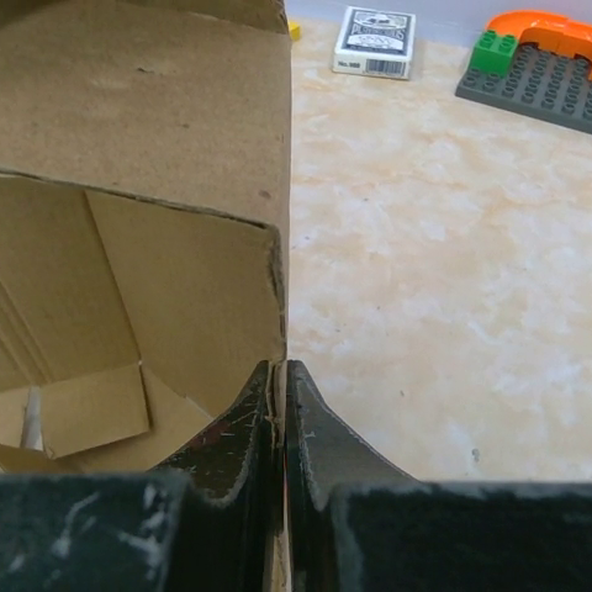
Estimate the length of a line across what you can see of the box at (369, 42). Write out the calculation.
True size ≈ 6.6 cm
Endpoints: (338, 38), (414, 48)
Apparent size = sqrt((414 - 338)^2 + (48 - 38)^2) = 77 px
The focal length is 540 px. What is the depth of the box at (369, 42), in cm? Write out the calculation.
Depth = focal length * true size / apparent size = 540 * 6.6 / 77 = 46.3 cm
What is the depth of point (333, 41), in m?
0.496
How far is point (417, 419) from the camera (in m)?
0.259
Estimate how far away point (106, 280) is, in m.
0.212
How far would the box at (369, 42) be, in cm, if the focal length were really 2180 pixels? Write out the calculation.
Depth = focal length * true size / apparent size = 2180 * 6.6 / 77 = 186.9 cm
